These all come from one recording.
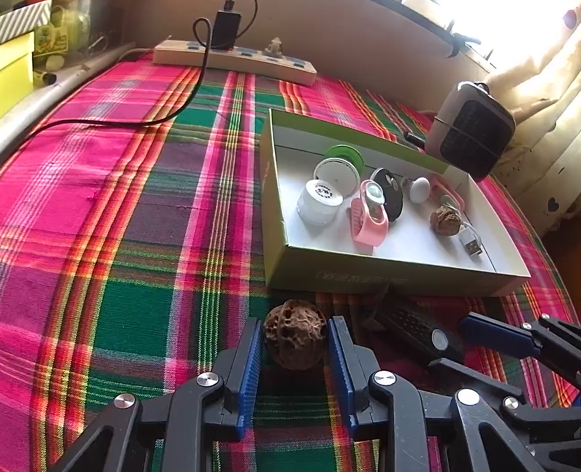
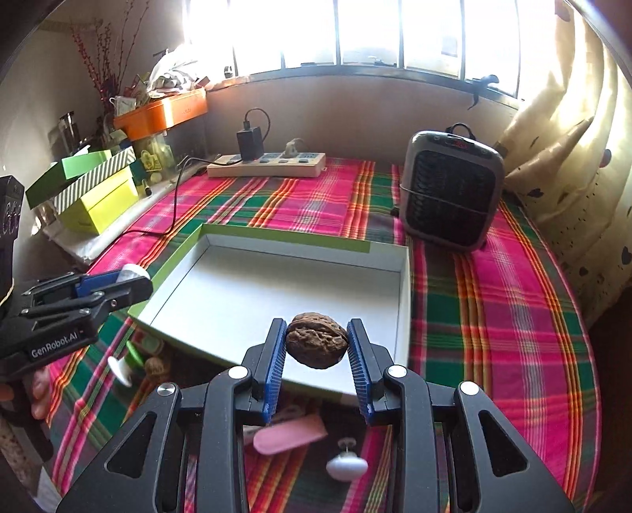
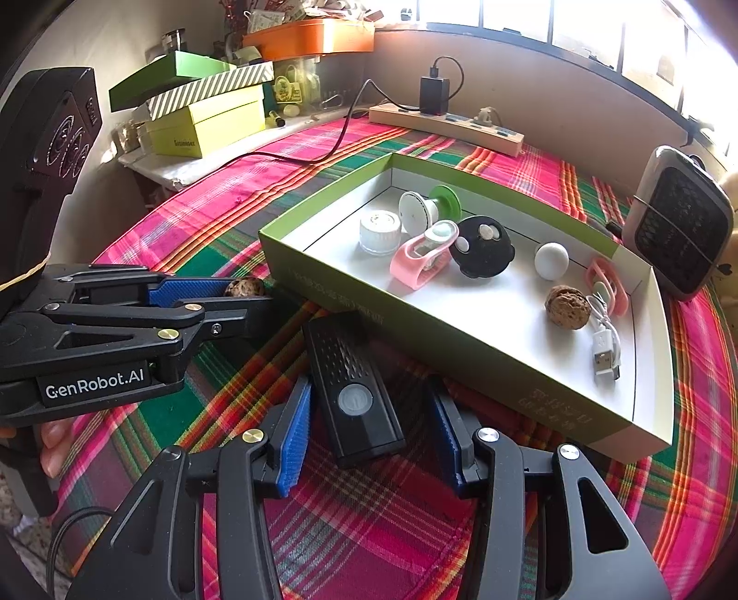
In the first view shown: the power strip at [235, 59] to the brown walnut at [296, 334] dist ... 0.391m.
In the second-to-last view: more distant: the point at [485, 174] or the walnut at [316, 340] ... The point at [485, 174].
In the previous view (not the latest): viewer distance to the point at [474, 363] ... 0.163m.
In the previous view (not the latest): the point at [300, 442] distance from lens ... 0.120m.
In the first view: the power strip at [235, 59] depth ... 0.344m.
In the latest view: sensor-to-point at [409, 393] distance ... 0.124m.
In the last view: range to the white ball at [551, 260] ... 0.153m.
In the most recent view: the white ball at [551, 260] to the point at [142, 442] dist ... 0.262m.
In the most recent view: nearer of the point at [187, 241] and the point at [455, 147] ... The point at [187, 241].
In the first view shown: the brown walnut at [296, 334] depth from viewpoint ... 0.103m.
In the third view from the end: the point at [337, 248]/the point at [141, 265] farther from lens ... The point at [337, 248].
